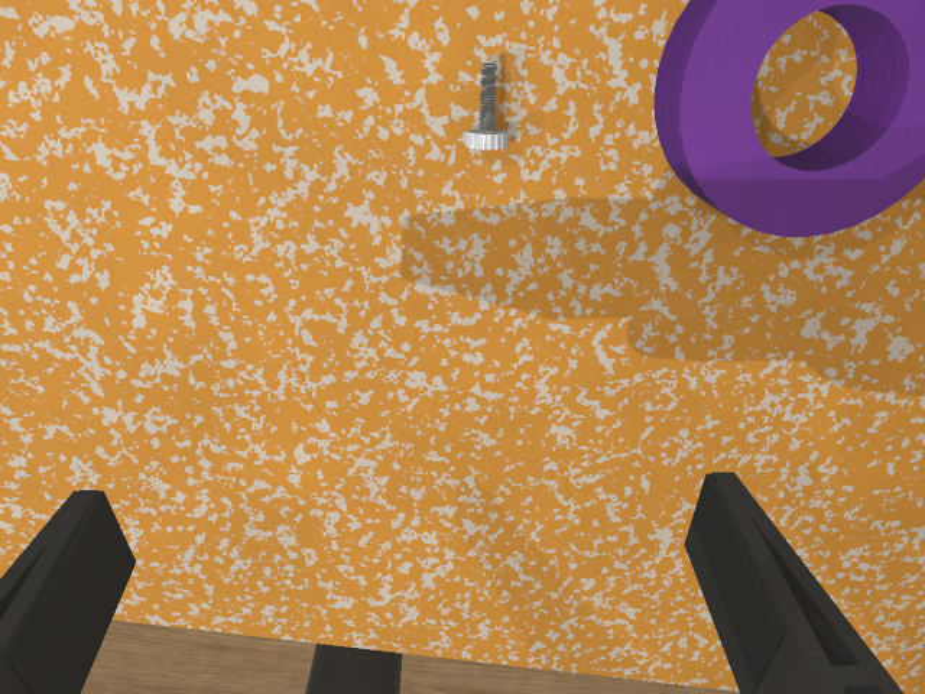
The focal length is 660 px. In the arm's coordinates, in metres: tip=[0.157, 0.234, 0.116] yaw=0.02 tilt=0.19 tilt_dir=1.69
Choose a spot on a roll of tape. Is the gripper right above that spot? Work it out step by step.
Roll of tape: pixel (823, 171)
Where the gripper would land: (428, 300)
Gap right in the picture ≈ 0.087 m
Gap up in the picture ≈ 0.035 m
Picture right, in the arm's axes = (cos(yaw), sin(yaw)) = (cos(0.02), sin(0.02)) = (1.000, 0.020)
Picture up, in the arm's axes = (-sin(yaw), cos(yaw)) = (-0.020, 1.000)
Move = gap right × picture right + gap up × picture up = 0.087 × (1.000, 0.020) + 0.035 × (-0.020, 1.000) = (0.086, 0.037) m
Target = tip + move = (0.157, 0.234) + (0.086, 0.037) = (0.243, 0.271) m
Distance to move = √(0.086² + 0.037²) = 0.094 m
Lined up (within 0.02 m)? 0.094 ≥ 0.02, so no
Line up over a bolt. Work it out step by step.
Bolt: pixel (487, 114)
Where the gripper would land: (428, 300)
Gap right in the picture ≈ 0.015 m
Gap up in the picture ≈ 0.047 m
Picture right, in the arm's axes = (cos(yaw), sin(yaw)) = (cos(0.02), sin(0.02)) = (1.000, 0.020)
Picture up, in the arm's axes = (-sin(yaw), cos(yaw)) = (-0.020, 1.000)
Move = gap right × picture right + gap up × picture up = 0.015 × (1.000, 0.020) + 0.047 × (-0.020, 1.000) = (0.014, 0.047) m
Target = tip + move = (0.157, 0.234) + (0.014, 0.047) = (0.171, 0.281) m
Distance to move = √(0.014² + 0.047²) = 0.049 m
Lined up already (within 0.02 m)? 0.049 ≥ 0.02, so no
